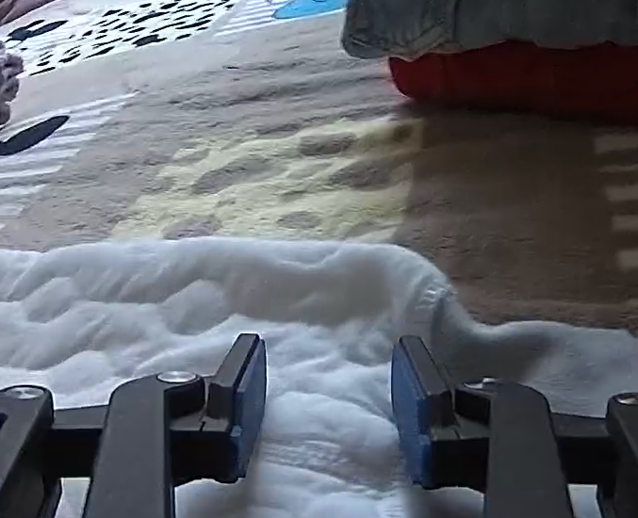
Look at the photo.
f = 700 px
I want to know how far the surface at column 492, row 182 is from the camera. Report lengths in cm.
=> 27.8 cm.
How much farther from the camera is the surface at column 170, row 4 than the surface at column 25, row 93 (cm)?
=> 23.3 cm.
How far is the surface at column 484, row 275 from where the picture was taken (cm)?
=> 22.7 cm.
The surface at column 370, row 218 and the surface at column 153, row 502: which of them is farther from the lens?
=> The surface at column 370, row 218.
